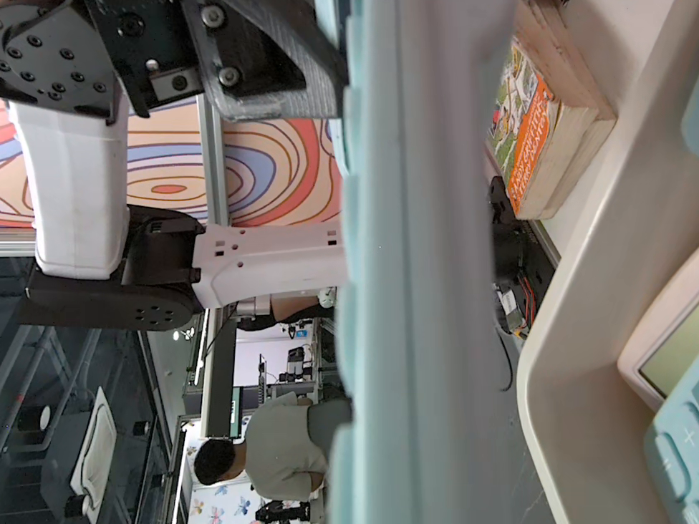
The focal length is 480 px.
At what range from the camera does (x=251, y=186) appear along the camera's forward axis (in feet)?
2.602

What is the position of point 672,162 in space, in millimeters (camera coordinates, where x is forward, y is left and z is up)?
(164, -123, 35)

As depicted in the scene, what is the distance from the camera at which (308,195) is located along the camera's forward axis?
81.4cm

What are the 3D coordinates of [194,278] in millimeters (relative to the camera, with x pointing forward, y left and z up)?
(472, 137, -11)

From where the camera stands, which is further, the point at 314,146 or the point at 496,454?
the point at 314,146

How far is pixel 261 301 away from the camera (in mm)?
524

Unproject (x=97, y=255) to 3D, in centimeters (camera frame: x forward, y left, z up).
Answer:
(40.0, 18.6, 0.8)

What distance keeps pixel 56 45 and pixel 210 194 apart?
490 mm

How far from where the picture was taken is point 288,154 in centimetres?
75.9

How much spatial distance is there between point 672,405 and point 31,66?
351 millimetres

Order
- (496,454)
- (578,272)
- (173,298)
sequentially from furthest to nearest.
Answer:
(173,298), (578,272), (496,454)

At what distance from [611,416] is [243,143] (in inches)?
24.89

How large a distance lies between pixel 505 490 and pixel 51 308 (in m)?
0.462

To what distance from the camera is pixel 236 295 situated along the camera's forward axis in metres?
0.490

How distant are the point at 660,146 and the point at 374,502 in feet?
0.556

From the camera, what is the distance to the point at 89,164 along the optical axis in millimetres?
332

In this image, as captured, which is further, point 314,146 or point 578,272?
point 314,146

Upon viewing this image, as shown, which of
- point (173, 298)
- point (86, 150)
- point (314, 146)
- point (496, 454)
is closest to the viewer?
point (496, 454)

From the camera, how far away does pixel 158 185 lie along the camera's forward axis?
0.784 metres

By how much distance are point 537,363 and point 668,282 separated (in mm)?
72

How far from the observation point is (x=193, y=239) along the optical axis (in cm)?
49.4

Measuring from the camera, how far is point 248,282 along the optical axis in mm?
487
